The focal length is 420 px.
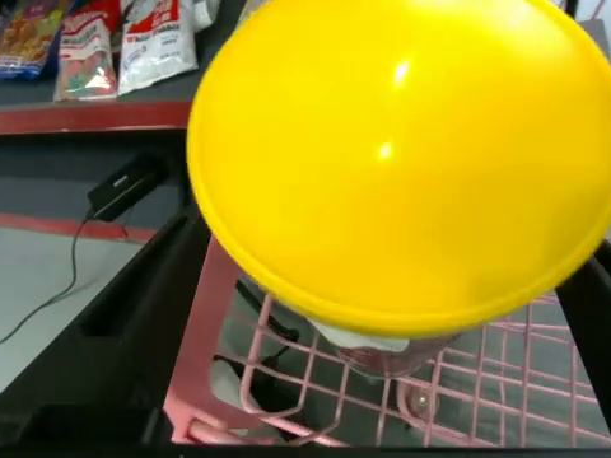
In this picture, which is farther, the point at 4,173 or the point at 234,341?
the point at 4,173

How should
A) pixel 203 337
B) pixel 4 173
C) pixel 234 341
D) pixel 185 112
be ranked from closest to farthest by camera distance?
pixel 203 337 < pixel 185 112 < pixel 234 341 < pixel 4 173

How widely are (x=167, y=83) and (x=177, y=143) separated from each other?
21.01 inches

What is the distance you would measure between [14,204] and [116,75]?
0.886m

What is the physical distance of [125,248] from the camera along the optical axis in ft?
3.907

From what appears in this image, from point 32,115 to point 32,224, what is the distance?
71.2 cm

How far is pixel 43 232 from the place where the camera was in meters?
1.328

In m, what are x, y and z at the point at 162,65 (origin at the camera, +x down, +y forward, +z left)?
(-0.223, 0.586, 0.194)

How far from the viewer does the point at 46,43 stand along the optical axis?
2.307 ft

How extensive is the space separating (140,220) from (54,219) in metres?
0.306

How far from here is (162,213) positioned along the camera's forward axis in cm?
105.5

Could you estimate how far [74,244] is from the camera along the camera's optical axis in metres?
1.180

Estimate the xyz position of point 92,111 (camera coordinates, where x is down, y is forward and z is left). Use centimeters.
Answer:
(-17.7, 65.5, 31.9)

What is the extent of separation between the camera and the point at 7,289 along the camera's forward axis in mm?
1324

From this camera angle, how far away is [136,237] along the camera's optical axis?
111.4 cm

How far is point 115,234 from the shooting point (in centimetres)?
115.4

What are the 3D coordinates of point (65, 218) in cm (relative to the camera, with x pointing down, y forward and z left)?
(-2.9, 118.2, 64.6)

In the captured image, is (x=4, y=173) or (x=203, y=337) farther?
(x=4, y=173)

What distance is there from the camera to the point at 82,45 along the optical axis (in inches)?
25.60

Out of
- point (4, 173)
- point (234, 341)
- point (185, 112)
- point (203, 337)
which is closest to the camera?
point (203, 337)

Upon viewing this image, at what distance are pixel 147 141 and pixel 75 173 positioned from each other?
248 mm

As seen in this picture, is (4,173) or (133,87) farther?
(4,173)

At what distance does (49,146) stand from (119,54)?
0.831 meters
